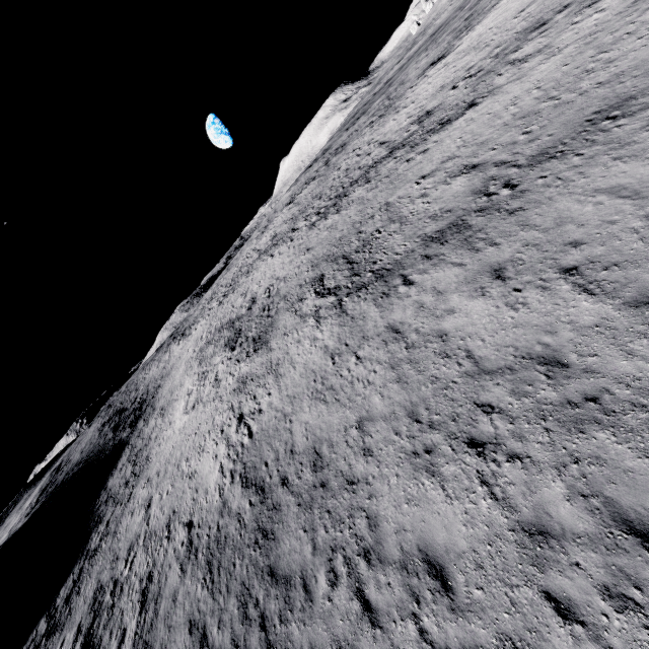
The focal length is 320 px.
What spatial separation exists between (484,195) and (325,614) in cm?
1648

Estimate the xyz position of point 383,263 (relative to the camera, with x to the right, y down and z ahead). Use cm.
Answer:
(324, -335, 1772)

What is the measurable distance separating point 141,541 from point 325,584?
15.8 meters

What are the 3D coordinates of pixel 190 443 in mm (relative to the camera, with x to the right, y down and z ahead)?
(-9517, 8440, 22984)

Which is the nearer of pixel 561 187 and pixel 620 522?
pixel 620 522

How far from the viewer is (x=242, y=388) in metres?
21.5

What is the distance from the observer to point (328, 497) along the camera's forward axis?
35.6 feet

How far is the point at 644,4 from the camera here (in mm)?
13945

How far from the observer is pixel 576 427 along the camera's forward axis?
7.20 metres

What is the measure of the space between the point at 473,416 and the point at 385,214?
52.0 ft

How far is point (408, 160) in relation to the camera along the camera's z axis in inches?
955

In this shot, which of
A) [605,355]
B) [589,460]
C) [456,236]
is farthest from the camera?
[456,236]

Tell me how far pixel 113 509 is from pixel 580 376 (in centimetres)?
3487

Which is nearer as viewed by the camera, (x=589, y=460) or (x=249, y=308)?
(x=589, y=460)

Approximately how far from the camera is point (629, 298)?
798cm

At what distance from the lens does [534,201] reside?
12164 millimetres

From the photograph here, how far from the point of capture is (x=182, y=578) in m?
13.9

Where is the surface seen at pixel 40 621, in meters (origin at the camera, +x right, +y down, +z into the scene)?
(-20.28, 21.15, 23.14)

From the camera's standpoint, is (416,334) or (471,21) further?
(471,21)

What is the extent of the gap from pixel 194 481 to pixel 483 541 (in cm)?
1643

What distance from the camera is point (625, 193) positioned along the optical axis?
9.70m

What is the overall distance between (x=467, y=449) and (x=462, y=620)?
3479mm

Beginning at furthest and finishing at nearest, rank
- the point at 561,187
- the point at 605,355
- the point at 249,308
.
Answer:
the point at 249,308
the point at 561,187
the point at 605,355
